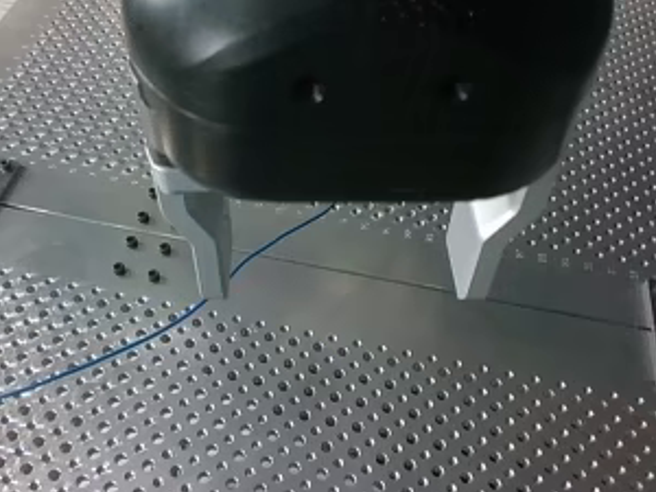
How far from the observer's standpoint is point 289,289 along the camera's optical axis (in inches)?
22.00

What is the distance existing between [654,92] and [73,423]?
691 millimetres

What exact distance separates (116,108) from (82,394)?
1.056 feet

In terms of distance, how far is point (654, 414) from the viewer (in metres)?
0.521

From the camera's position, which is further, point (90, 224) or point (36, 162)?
point (36, 162)

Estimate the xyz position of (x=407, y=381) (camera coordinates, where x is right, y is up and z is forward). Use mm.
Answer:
(62, -105, 516)

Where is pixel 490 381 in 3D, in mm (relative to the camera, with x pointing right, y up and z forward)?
(126, -105, 523)

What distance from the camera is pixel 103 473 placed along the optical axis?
448 mm

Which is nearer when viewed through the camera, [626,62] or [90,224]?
[90,224]

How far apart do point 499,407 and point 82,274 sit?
13.89 inches

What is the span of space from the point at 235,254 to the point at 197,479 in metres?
0.197

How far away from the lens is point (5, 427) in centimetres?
46.2

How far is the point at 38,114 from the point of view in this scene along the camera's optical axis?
66.3 centimetres

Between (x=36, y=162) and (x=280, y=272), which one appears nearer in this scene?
(x=280, y=272)

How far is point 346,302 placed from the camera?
556 millimetres

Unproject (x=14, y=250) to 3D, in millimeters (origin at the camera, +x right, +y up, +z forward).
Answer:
(-268, -4, 557)

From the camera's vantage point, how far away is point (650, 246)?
0.625m

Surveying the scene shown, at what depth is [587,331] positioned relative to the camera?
0.560 m

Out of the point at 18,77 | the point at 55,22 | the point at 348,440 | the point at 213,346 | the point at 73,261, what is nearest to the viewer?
the point at 348,440

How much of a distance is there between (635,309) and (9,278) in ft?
1.723

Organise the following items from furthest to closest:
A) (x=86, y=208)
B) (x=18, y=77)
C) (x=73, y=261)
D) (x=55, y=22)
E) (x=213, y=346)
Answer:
(x=55, y=22)
(x=18, y=77)
(x=86, y=208)
(x=73, y=261)
(x=213, y=346)

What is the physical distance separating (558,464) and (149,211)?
39.4 cm

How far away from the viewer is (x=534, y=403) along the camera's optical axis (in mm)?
517
